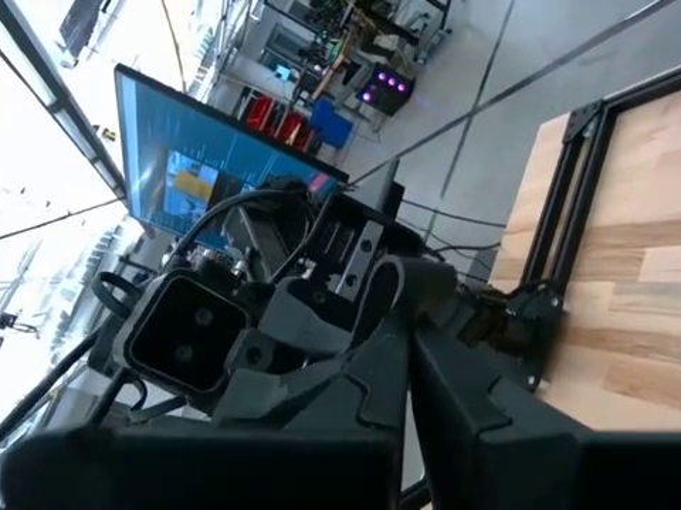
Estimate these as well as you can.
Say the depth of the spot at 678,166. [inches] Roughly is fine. Looks like 21 in.
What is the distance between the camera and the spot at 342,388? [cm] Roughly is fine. Around 7 cm.
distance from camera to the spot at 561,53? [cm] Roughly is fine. Around 255 cm.
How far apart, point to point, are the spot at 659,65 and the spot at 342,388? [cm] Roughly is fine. Close to 234 cm.
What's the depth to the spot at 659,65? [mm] 1826 mm from the camera.
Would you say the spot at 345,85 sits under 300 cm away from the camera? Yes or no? no
